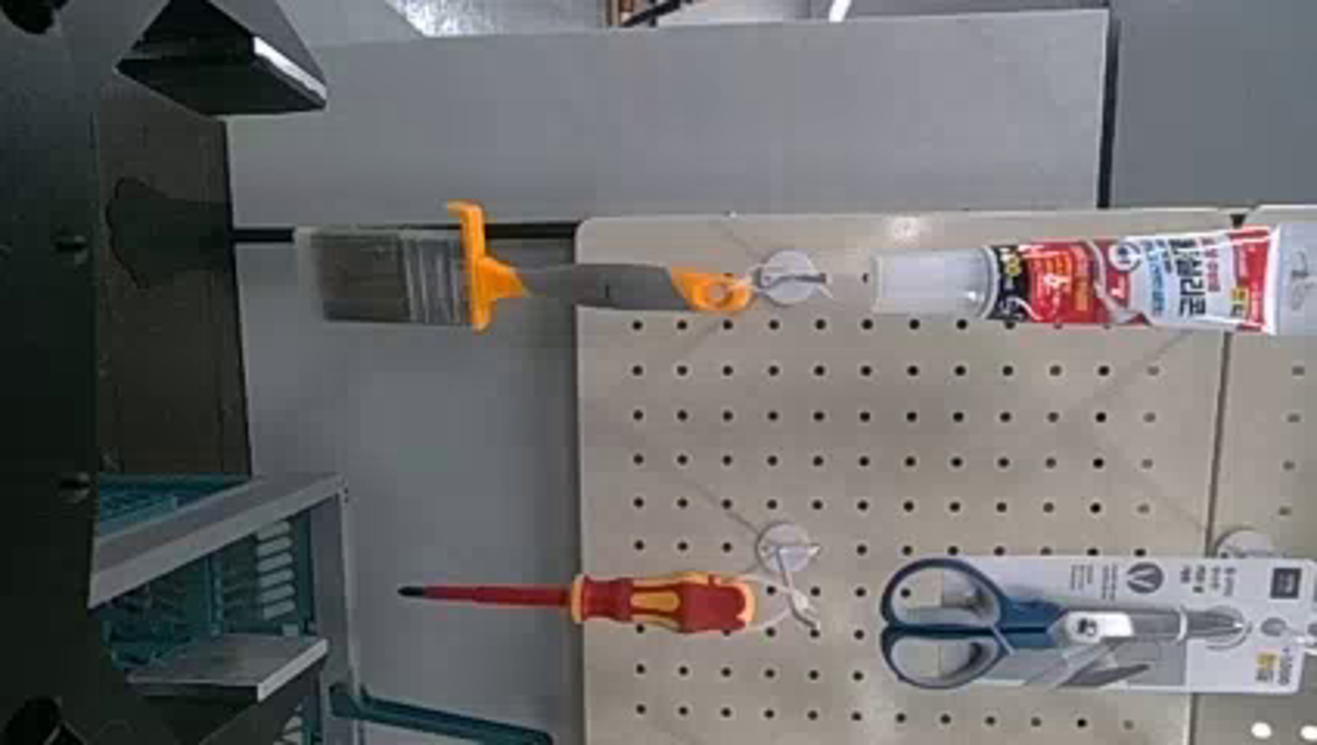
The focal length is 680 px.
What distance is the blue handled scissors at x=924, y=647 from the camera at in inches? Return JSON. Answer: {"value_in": 17.2}
